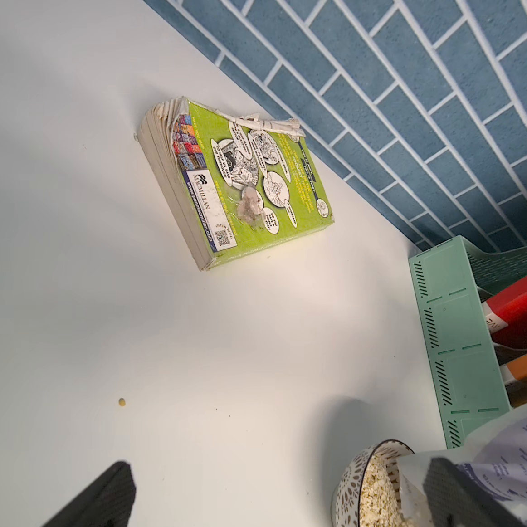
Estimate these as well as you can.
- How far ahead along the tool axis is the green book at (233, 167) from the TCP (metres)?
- 0.228 metres.
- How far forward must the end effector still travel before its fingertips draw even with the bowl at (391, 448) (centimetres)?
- 12.3 centimetres.
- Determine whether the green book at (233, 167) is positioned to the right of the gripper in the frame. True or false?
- False.
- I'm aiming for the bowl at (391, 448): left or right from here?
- Right.
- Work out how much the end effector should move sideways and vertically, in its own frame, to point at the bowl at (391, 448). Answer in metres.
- Right: 0.100 metres; down: 0.153 metres.
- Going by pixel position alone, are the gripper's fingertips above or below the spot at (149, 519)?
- Above.
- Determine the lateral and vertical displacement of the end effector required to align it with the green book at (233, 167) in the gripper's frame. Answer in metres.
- Left: 0.042 metres; up: 0.058 metres.
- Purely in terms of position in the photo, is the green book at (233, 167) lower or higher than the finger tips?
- Higher.
